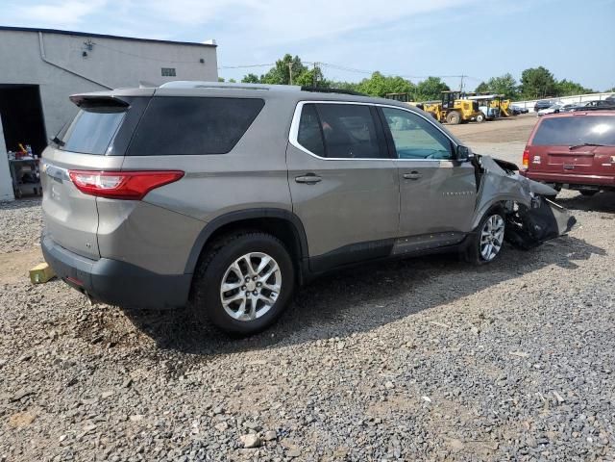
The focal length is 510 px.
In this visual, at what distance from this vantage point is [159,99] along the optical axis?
3.39 meters

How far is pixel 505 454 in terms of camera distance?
261 cm

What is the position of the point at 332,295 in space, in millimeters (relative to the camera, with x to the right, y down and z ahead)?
(232, 613, 4820)

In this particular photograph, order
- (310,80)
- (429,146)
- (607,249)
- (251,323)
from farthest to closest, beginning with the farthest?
(310,80) > (607,249) > (429,146) > (251,323)

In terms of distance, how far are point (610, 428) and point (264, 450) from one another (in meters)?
1.90

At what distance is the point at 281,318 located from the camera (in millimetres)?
4164

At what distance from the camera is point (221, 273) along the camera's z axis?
3.54 metres

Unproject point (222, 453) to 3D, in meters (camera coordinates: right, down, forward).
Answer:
(-0.43, 1.13, 2.59)

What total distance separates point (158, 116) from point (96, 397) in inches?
70.9

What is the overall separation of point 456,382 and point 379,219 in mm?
1640

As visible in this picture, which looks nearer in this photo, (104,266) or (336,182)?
(104,266)

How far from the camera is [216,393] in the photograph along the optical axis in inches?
124

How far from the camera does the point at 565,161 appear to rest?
8.64 metres

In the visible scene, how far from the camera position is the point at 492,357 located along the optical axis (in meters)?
3.61

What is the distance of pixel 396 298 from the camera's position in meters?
4.73

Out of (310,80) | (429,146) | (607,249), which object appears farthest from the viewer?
(310,80)

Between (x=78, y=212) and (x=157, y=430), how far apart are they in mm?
1499

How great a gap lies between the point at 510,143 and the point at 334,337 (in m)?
23.2

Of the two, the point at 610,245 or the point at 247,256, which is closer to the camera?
the point at 247,256

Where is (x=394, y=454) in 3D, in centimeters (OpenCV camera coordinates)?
(44, 114, 260)

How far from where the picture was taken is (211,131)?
355 centimetres

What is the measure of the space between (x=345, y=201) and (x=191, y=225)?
1364 millimetres

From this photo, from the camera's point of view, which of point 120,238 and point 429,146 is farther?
point 429,146
